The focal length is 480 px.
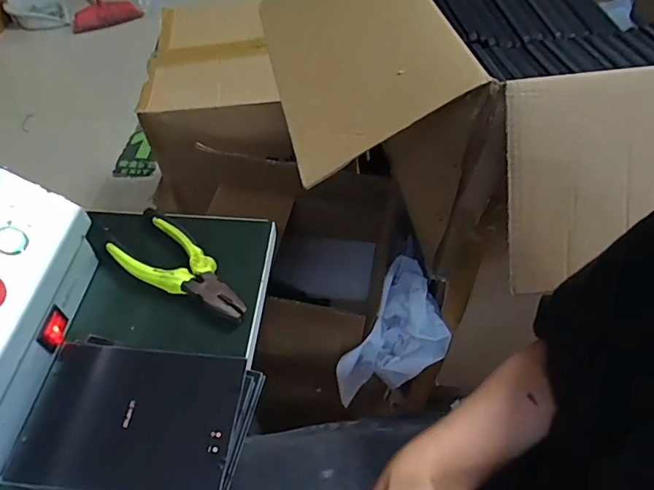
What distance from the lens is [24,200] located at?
0.36m

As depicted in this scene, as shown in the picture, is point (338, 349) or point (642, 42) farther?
point (338, 349)

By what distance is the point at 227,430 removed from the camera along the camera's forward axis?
0.34m

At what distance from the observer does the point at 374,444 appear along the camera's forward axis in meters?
0.50

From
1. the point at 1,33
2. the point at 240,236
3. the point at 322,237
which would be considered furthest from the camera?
the point at 1,33

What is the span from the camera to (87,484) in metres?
0.32

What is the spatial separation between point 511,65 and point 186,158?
2.223 ft

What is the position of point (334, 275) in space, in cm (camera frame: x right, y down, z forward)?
(1.6, 6.4, 101.6)

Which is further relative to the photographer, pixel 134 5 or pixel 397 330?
pixel 134 5

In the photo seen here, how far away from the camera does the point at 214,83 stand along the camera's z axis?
1026mm

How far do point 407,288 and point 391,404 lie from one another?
308 millimetres

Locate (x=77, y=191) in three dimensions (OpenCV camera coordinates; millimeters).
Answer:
(-822, -176, 1585)

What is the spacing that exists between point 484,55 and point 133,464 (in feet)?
1.73

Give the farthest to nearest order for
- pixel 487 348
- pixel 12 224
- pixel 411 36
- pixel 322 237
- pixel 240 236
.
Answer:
pixel 322 237
pixel 487 348
pixel 411 36
pixel 240 236
pixel 12 224

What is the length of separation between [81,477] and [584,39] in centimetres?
66.5

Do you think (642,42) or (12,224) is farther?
(642,42)

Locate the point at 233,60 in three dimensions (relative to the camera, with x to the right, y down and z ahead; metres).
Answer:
(-0.198, -0.394, 1.026)

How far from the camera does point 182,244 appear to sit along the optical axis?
444 mm

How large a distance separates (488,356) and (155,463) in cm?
48.0

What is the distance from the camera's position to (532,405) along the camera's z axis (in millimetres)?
349

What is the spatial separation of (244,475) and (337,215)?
561mm

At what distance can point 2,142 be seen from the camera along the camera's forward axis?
1484 millimetres

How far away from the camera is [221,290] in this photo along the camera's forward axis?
410mm
